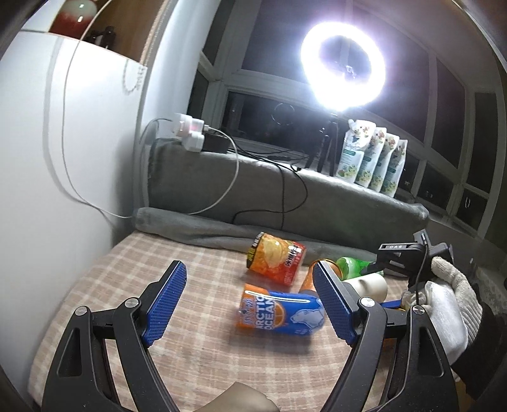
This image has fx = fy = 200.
how wide the orange snack can near [275, 258] is?
[a] 12.1 inches [b] 2.0 inches [c] 3.6 inches [d] 6.6 inches
[c]
